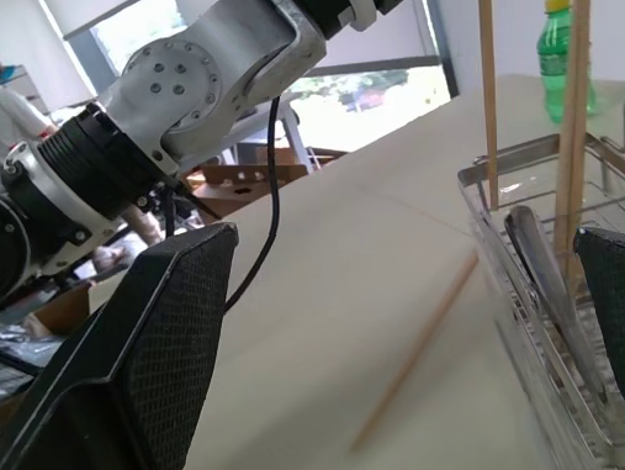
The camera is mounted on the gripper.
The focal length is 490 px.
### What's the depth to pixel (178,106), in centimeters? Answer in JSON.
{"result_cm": 25.7}

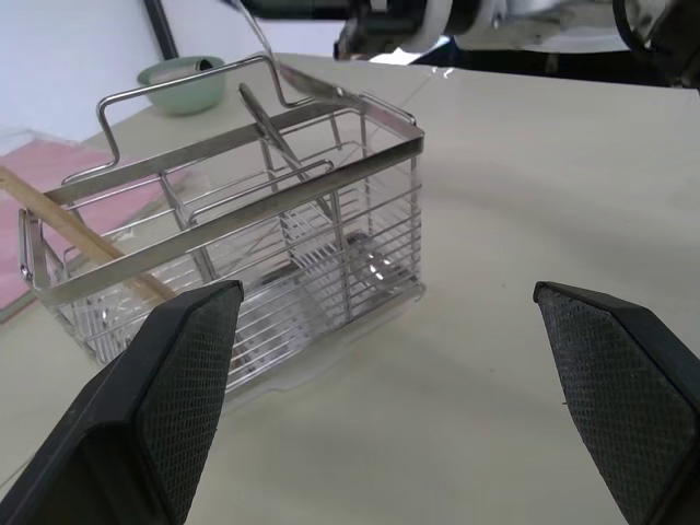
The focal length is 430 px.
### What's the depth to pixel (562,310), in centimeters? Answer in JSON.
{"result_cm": 9.1}

